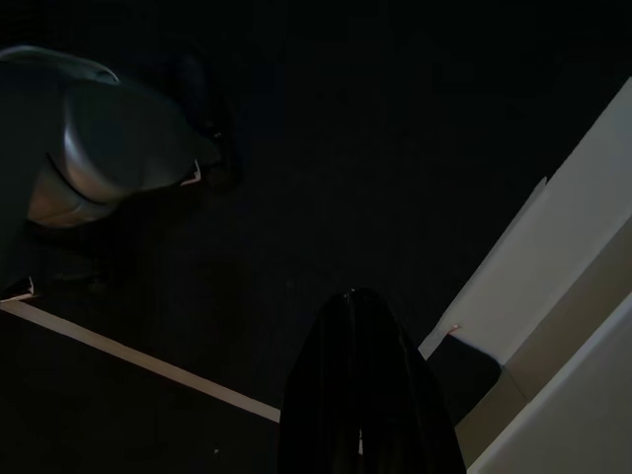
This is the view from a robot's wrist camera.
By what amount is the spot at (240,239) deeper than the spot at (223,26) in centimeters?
8.5

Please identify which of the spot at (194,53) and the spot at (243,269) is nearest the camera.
spot at (194,53)

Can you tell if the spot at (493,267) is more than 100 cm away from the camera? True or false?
False

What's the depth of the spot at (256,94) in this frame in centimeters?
57.2

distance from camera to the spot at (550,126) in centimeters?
60.0

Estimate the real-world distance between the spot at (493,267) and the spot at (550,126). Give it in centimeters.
23.3

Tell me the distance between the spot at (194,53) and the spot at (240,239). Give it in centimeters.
27.5

